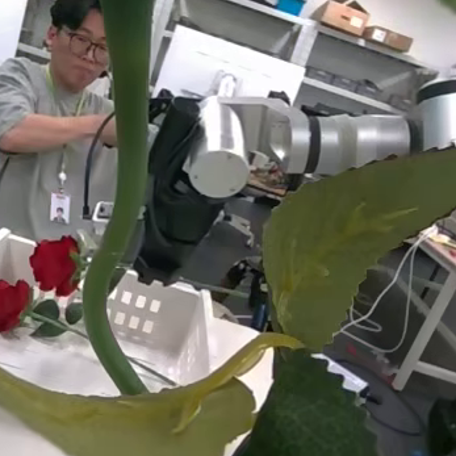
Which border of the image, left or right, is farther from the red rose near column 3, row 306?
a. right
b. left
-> a
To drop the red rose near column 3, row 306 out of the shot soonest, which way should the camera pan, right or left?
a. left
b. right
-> b
